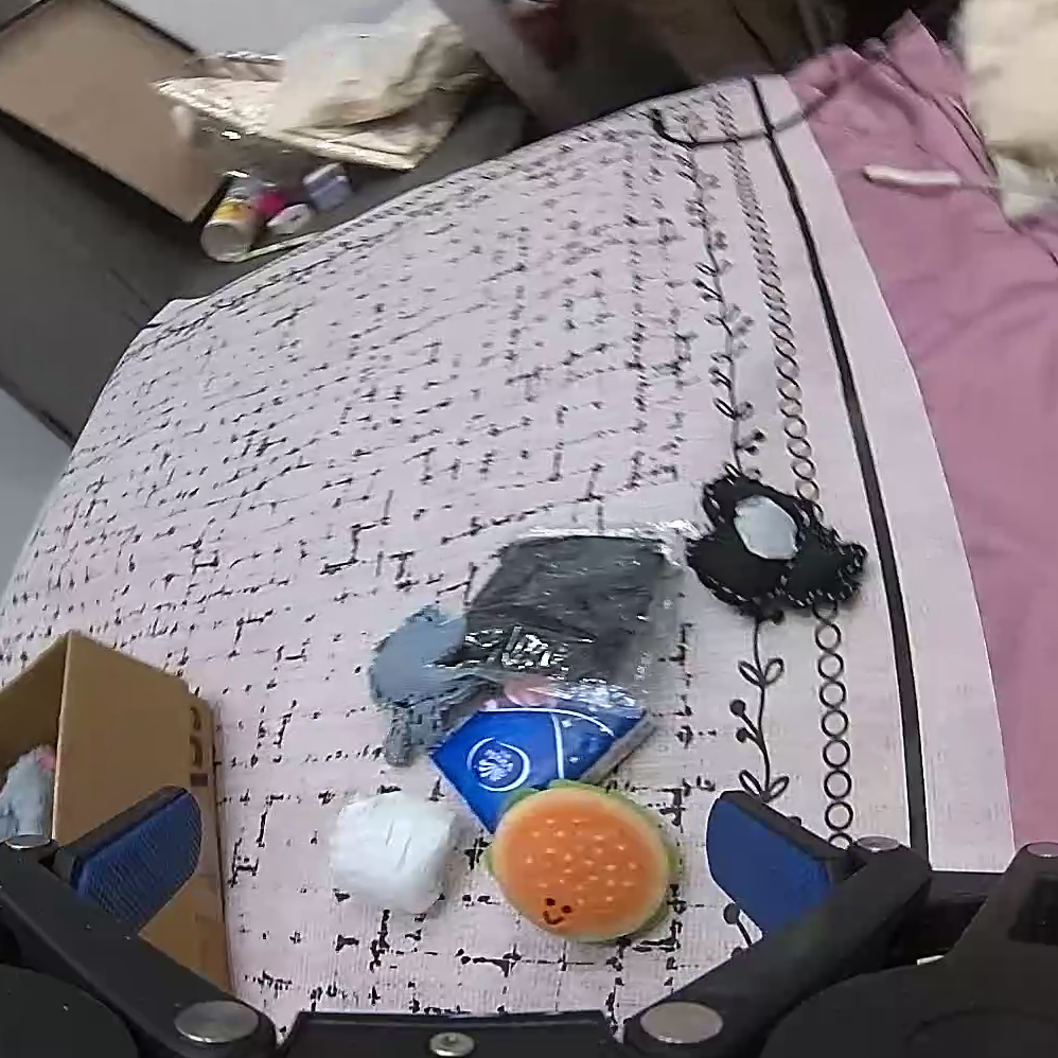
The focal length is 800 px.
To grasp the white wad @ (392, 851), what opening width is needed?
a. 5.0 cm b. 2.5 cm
a.
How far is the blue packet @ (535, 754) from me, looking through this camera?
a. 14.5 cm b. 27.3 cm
b.
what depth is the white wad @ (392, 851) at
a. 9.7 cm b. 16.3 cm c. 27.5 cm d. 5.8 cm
c.
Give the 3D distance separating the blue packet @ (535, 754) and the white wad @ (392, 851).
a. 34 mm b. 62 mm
b.
